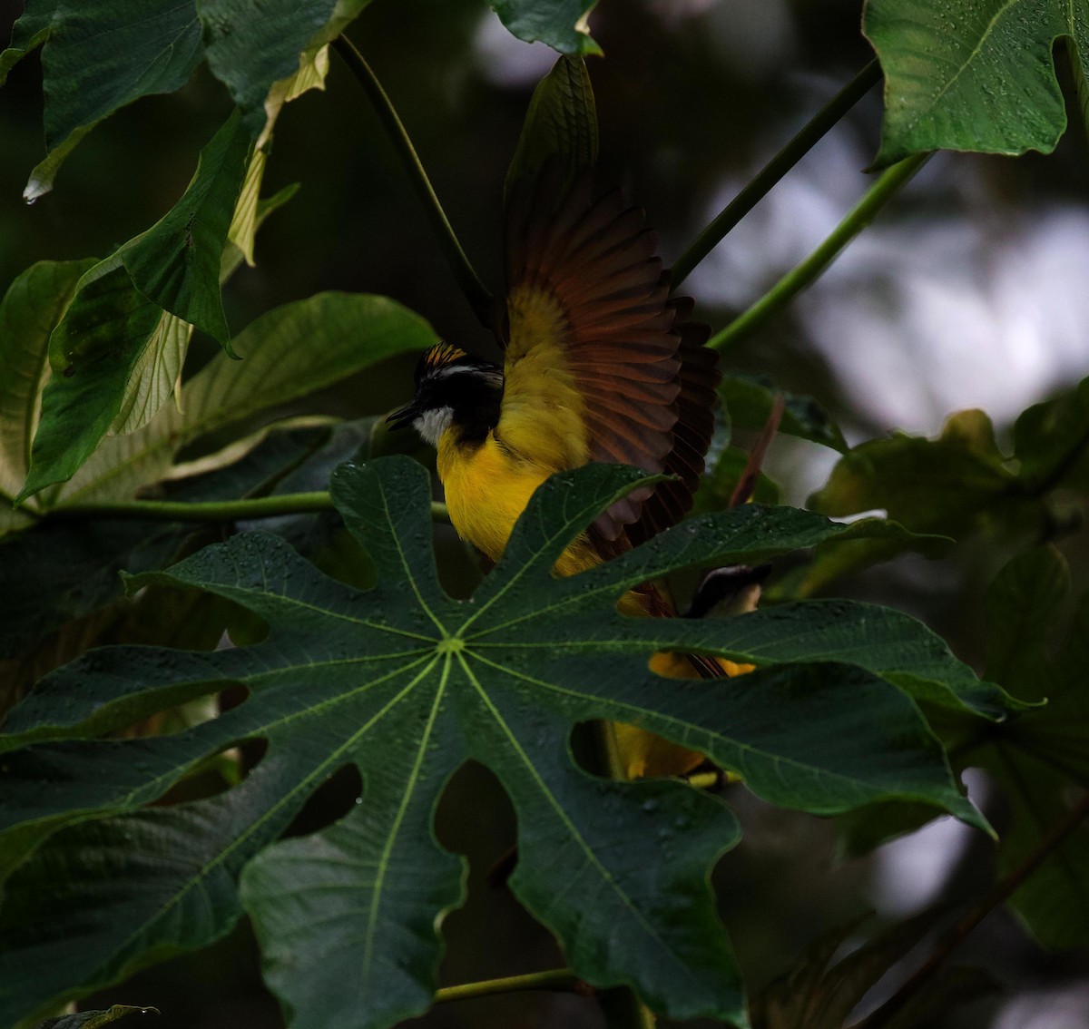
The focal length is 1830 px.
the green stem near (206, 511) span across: 0.008 meters
